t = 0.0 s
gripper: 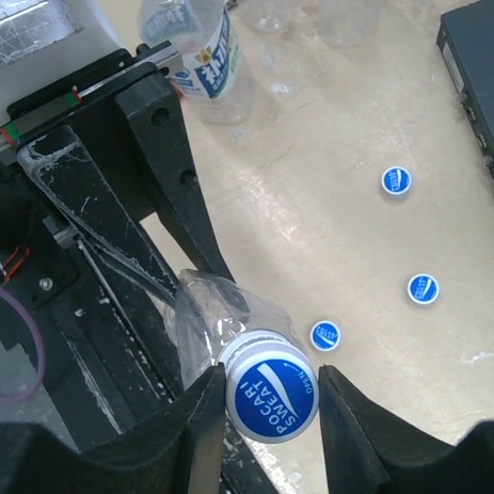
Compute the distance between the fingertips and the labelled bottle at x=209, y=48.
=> About 12.6 in straight-line.
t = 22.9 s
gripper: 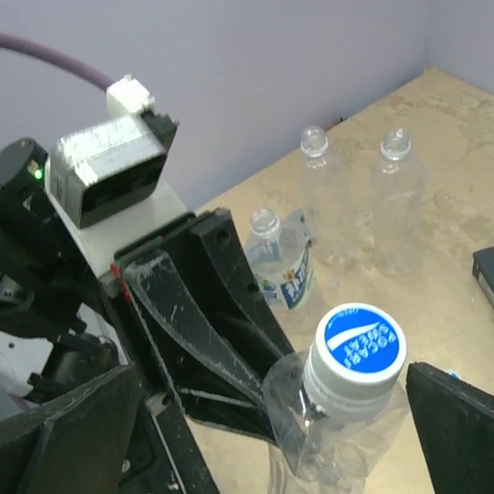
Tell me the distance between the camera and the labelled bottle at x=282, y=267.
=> The camera is 19.8 in from the labelled bottle at x=282, y=267.
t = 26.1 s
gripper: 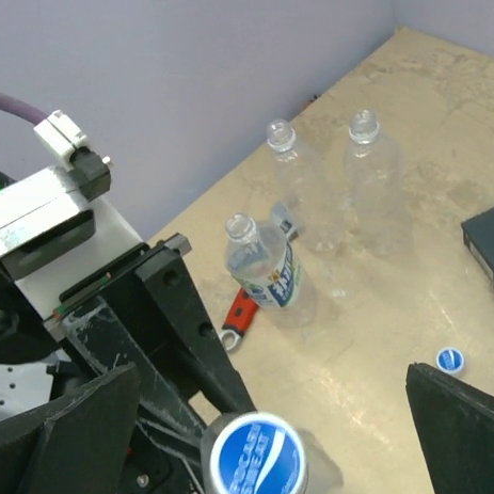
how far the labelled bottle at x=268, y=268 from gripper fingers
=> That's about 13.8 in.
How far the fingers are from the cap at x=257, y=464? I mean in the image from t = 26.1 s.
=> I'd put it at 1.0 in.
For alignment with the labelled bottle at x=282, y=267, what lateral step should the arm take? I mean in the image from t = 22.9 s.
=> Roughly 0.3 in right.
